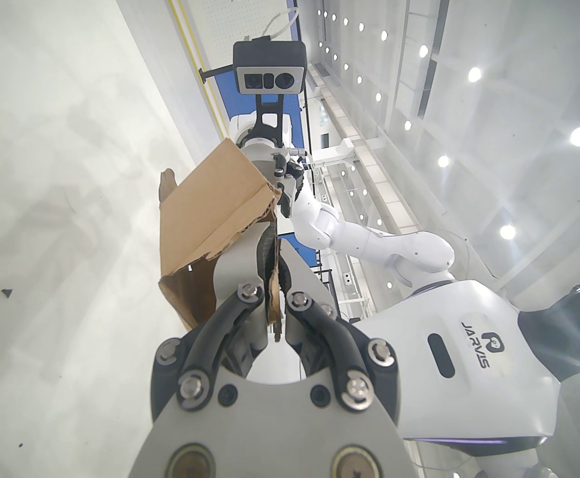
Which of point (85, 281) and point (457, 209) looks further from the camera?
point (457, 209)

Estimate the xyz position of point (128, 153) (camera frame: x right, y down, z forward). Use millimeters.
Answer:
(-229, -138, 324)

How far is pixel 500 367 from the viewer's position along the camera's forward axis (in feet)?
0.964

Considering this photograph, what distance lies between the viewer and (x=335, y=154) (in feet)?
21.394

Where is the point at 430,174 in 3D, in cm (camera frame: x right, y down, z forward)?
(339.9, -152.5, 467.8)

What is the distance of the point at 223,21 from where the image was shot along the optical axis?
208.4 centimetres

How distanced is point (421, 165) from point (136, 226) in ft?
19.696

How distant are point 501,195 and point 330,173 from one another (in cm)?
426.8

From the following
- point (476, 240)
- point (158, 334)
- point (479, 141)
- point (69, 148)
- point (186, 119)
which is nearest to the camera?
point (69, 148)

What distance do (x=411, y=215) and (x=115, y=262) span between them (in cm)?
603.9

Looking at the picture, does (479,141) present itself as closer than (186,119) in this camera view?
No

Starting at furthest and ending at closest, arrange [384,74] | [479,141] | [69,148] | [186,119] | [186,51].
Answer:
1. [384,74]
2. [479,141]
3. [186,51]
4. [186,119]
5. [69,148]

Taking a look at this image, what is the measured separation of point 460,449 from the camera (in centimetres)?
32.2

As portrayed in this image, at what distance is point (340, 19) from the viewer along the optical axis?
570.9 cm

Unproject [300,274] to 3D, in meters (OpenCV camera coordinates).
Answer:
(0.011, 0.015, 0.104)

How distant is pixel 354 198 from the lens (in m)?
6.480

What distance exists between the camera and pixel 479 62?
9.979ft

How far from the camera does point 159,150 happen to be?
410mm

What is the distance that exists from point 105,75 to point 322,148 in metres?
7.198

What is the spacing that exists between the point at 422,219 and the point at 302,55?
5.938 metres

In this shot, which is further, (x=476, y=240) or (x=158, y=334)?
(x=476, y=240)

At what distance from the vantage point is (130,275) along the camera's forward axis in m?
0.297

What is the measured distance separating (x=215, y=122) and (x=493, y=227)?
192.07 inches
